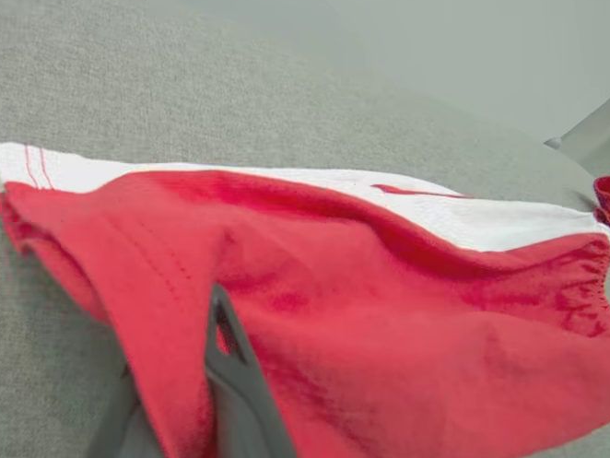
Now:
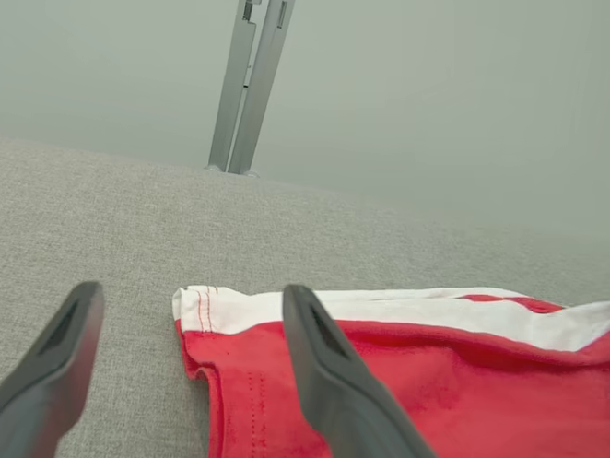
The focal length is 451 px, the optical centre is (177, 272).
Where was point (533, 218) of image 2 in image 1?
[432, 88]
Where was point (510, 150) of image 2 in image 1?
[431, 6]
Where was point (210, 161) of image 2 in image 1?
out of view
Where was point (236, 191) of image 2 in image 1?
[114, 3]
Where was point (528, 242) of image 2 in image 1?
[436, 119]
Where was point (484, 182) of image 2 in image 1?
[397, 40]
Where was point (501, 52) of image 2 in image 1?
out of view
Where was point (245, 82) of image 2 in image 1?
out of view
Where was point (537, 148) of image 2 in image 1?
[458, 9]
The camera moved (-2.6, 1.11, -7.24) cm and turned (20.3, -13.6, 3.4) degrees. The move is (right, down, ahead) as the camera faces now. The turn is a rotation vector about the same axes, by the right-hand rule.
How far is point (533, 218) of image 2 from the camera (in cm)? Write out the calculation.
Same point in image 1: (432, 88)
Lens distortion: too large to triangulate
Depth ≈ 82.9 cm
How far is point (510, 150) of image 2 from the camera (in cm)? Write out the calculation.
Same point in image 1: (431, 6)
Lens distortion: too large to triangulate
Depth ≈ 75.6 cm
